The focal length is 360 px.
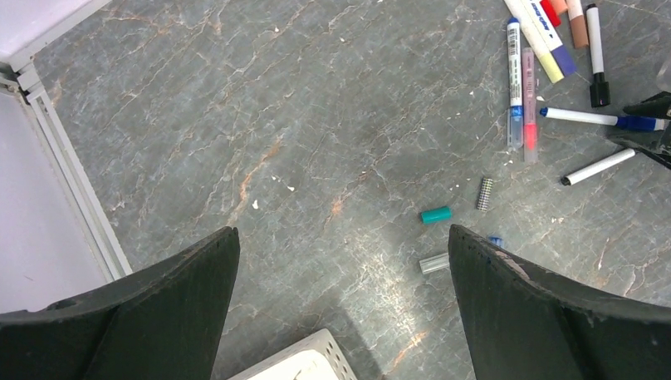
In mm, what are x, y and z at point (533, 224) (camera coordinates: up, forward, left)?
(-37, 369, -209)

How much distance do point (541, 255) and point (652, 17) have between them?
0.265 meters

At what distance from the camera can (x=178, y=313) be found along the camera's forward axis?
96 mm

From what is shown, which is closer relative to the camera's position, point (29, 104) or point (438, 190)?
point (438, 190)

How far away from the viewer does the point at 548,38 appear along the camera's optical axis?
1.165ft

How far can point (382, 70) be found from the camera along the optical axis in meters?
0.397

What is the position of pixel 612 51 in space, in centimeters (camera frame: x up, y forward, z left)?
(14.2, 35.4, -28.4)

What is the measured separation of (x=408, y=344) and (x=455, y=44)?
13.08 inches

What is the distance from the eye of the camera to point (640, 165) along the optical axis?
35.0 cm

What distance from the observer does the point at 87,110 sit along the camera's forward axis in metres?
0.465

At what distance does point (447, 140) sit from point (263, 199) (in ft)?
0.715

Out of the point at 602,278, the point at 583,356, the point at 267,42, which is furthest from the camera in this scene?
the point at 267,42

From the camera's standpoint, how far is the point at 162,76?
1.463ft

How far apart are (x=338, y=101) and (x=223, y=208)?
0.604 ft

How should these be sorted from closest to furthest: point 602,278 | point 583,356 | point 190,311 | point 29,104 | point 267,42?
point 583,356
point 190,311
point 602,278
point 267,42
point 29,104

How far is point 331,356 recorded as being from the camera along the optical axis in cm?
37.1

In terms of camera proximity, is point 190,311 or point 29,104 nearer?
point 190,311

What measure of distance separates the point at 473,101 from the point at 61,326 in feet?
1.288

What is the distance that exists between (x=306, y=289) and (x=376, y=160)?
0.548 feet

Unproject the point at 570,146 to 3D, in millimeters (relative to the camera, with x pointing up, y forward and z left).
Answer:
(45, 362, -244)

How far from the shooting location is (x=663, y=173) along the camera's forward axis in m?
0.347

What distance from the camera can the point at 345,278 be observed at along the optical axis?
406 millimetres

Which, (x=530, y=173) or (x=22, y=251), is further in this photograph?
(x=22, y=251)
